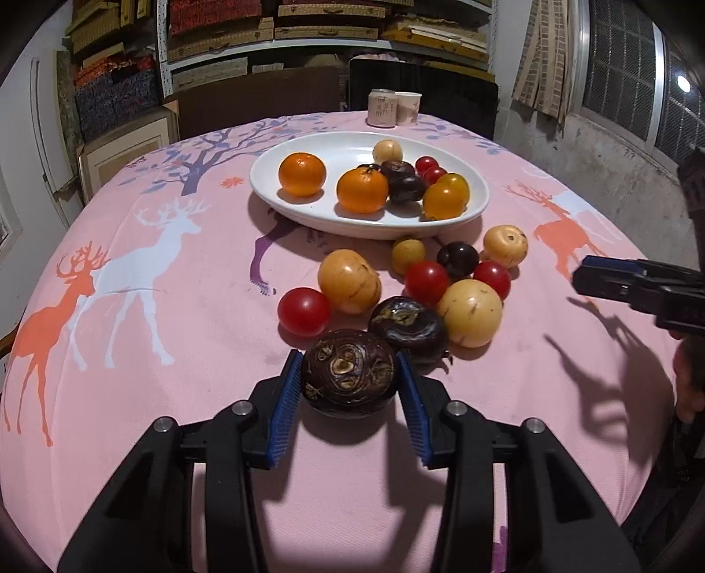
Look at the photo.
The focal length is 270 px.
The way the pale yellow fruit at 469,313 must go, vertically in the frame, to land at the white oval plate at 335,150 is up.
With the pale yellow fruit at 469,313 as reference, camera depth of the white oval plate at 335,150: farther.
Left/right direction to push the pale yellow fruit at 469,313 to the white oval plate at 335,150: left.
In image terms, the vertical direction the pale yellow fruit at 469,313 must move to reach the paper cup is up.
